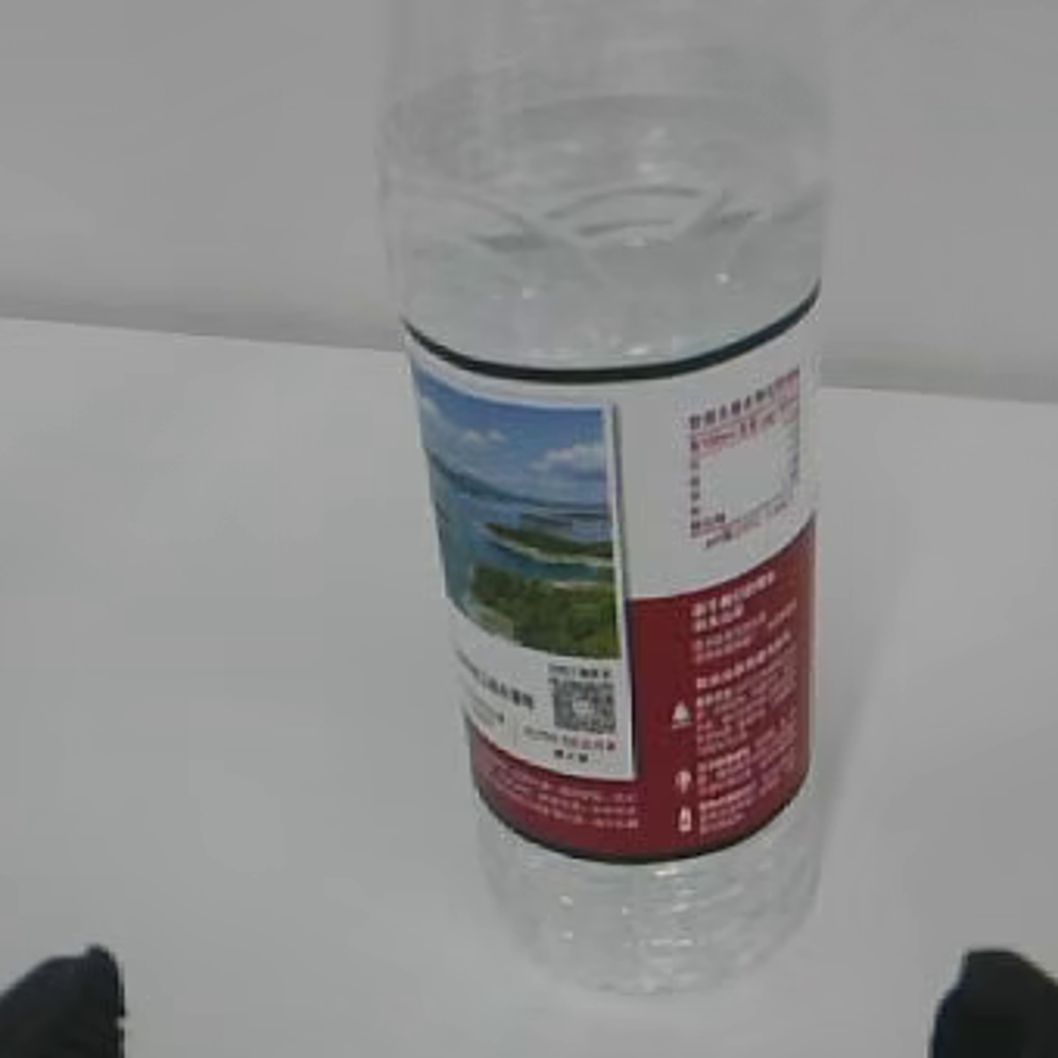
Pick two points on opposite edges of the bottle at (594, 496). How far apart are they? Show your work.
Real size ≈ 5.8 cm
Edge pixels: (434, 496), (813, 496)
Size in the image = 813 - 434 = 379 px
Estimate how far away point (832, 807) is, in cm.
31.7
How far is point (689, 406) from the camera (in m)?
0.209
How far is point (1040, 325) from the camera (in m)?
0.447
